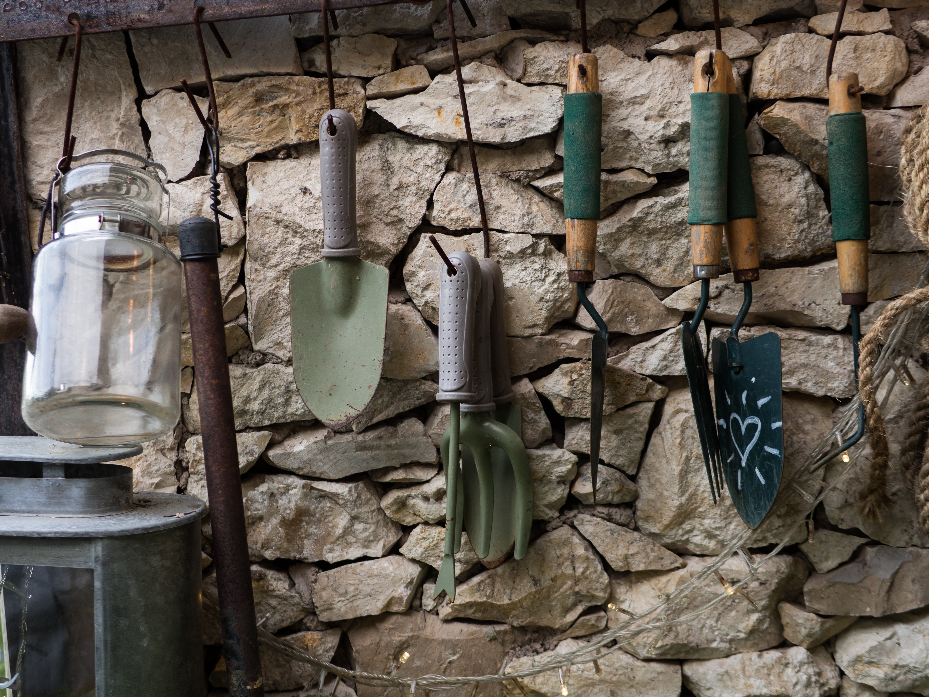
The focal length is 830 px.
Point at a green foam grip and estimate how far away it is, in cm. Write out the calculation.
Location: (709, 158)
Opposite edges: (707, 224), (710, 92)
Apparent size = √((710 − 707)² + (224 − 92)²) = 132 px
True size ≈ 8.4 cm
Depth = focal length × true size / apparent size = 830 × 8.4 / 132 = 52.8 cm
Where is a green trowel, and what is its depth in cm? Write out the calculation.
Location: (337, 293)
Opposite edges: (337, 427), (340, 109)
Apparent size = √((340 − 337)² + (427 − 109)²) = 318 px
True size ≈ 22.2 cm
Depth = focal length × true size / apparent size = 830 × 22.2 / 318 = 57.9 cm
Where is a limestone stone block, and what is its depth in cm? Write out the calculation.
Location: (301, 219)
Opposite edges: (245, 283), (443, 144)
Apparent size = √((443 − 245)² + (283 − 144)²) = 242 px
True size ≈ 17.6 cm
Depth = focal length × true size / apparent size = 830 × 17.6 / 242 = 60.4 cm
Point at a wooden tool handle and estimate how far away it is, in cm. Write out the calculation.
Location: (849, 247)
Opposite edges: (842, 72), (855, 303)
Apparent size = √((855 − 842)² + (303 − 72)²) = 231 px
True size ≈ 14.8 cm
Depth = focal length × true size / apparent size = 830 × 14.8 / 231 = 53.2 cm
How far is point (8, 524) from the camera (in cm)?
49.2
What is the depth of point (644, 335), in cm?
59.4
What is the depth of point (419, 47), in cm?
59.6
